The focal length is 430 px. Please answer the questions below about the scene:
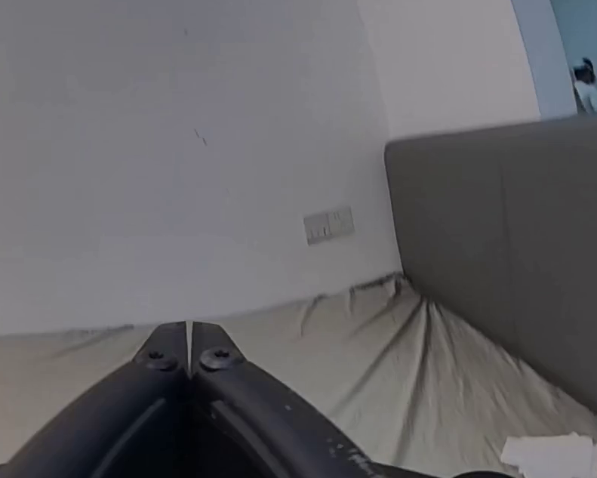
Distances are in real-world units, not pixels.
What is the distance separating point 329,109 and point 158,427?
4.978ft

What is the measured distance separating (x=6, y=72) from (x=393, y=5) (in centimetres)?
145.3

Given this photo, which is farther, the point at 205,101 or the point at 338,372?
the point at 205,101

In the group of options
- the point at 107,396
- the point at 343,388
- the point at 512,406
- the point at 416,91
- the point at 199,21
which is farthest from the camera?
the point at 199,21

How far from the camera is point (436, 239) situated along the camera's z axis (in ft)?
4.057

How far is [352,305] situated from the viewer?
57.82 inches

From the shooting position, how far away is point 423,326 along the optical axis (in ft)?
3.941

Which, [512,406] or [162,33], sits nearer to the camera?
[512,406]

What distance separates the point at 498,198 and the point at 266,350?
74.3 cm

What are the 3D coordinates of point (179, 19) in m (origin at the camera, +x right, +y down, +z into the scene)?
(-0.414, -0.792, 1.363)

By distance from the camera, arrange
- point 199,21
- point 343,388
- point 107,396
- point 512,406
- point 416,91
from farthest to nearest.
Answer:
1. point 199,21
2. point 416,91
3. point 343,388
4. point 512,406
5. point 107,396

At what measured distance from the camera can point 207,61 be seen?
140.9 centimetres

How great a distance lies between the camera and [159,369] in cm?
8.6

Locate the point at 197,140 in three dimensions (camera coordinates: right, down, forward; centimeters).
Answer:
(-35.5, -34.4, 145.5)

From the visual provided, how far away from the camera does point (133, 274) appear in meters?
1.507

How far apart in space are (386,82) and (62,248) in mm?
1347

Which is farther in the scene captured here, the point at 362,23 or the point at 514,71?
the point at 362,23

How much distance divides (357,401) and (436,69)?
85.5 cm

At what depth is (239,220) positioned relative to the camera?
1529 millimetres

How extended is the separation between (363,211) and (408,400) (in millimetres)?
830

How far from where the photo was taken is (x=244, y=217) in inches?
60.21

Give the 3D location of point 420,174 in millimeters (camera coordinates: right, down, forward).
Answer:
(361, -174, 1238)

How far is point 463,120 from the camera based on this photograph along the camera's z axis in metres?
1.040
